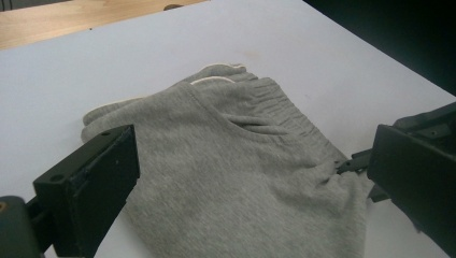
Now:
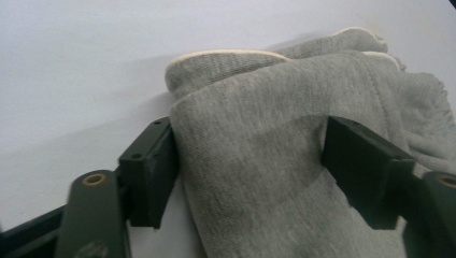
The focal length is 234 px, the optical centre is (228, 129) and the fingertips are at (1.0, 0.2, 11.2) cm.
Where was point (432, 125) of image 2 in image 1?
[259, 108]
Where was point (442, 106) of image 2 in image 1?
[272, 95]
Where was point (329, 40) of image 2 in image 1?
[191, 77]
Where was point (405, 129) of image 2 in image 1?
[239, 114]
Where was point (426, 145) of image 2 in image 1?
[251, 120]
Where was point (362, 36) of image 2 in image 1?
[217, 68]
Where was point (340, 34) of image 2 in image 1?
[198, 72]
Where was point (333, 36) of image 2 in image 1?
[194, 74]
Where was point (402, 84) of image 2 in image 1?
[224, 91]
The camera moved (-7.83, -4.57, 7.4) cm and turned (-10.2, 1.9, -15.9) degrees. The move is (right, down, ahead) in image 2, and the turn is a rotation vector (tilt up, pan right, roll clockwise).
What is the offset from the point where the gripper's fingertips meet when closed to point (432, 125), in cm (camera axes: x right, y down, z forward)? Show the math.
Same point in image 1: (259, 108)
Lens distortion: small
Corrected for the turn = (259, 108) rotated by (10.2, -1.9, 15.9) degrees = (263, 74)
Disparity in x = 263 - 432 = -169 px
Pixels from centre = 263 - 228 = 35 px
Depth = (focal length × move right - pixels from centre × move ahead) / disparity = (234 × (-7.83) - 35 × 7.4) / (-169) = (-1832.22 - 259) / (-169) = -2091.22 / (-169) = 12.4 cm
Right of the camera ≈ 11.0 cm
Down from the camera ≈ -0.2 cm
From the fingertips = (right, down, depth) - fingertips = (11.0, -0.2, 12.4) - (1.0, 0.2, 11.2) = (10.0, -0.4, 1.2) cm
If I closed now, would that point be between the fingertips? no
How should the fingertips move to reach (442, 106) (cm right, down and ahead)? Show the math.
Same point in image 1: (272, 95)
Lens distortion: small
Corrected for the turn = (272, 95) rotated by (10.2, -1.9, 15.9) degrees = (279, 65)
Disparity in x = 279 - 442 = -163 px
Pixels from centre = 279 - 228 = 51 px
Depth = (focal length × move right - pixels from centre × move ahead) / disparity = (234 × (-7.83) - 51 × 7.4) / (-163) = (-1832.22 - 377.4) / (-163) = -2209.62 / (-163) = 13.6 cm
Right of the camera ≈ 12.6 cm
Down from the camera ≈ -1.3 cm
From the fingertips = (right, down, depth) - fingertips = (12.6, -1.3, 13.6) - (1.0, 0.2, 11.2) = (11.6, -1.5, 2.4) cm
If I closed now, would that point be between the fingertips? no
